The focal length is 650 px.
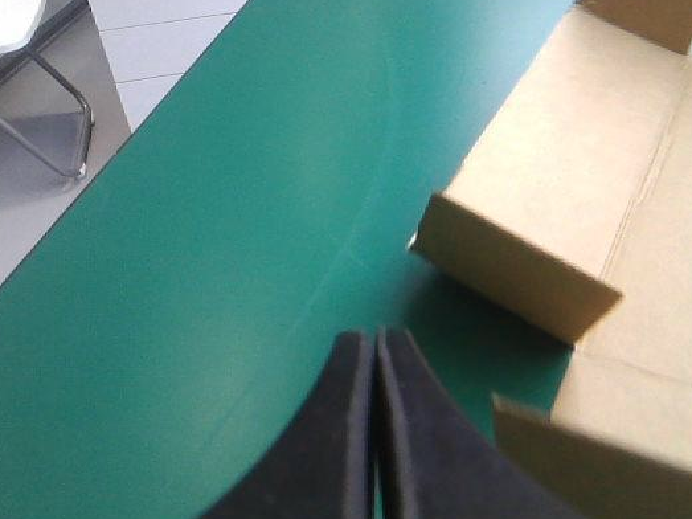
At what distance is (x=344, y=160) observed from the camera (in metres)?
0.465

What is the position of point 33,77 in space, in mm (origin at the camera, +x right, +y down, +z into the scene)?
(-1086, -637, 2292)

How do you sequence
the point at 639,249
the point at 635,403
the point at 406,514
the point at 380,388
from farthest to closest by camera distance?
the point at 639,249 → the point at 635,403 → the point at 380,388 → the point at 406,514

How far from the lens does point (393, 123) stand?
0.498m

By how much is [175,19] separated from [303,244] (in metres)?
1.273

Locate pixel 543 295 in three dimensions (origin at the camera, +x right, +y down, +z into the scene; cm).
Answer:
(9.5, 1.7, 31.6)

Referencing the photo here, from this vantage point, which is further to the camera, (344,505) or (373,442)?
(373,442)

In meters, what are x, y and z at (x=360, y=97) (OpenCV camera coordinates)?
(0.012, -0.133, 0.529)

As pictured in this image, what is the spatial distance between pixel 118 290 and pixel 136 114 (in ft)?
4.525

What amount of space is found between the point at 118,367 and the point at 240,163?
179 mm

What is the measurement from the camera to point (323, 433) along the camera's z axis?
8.4 centimetres

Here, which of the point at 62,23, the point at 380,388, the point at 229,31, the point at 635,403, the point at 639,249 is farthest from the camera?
the point at 62,23

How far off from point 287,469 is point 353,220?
34.5cm

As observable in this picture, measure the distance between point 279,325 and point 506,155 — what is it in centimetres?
15.1

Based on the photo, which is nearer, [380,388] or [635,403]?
[380,388]

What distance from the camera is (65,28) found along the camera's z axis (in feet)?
8.631

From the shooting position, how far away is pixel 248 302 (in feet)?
1.220

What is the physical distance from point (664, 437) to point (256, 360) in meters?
0.196

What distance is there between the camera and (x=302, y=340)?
0.350 metres

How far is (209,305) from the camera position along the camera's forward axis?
37.3 centimetres

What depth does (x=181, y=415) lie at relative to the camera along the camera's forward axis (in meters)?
0.323

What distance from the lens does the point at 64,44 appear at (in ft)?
8.204

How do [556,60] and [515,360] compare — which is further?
[556,60]
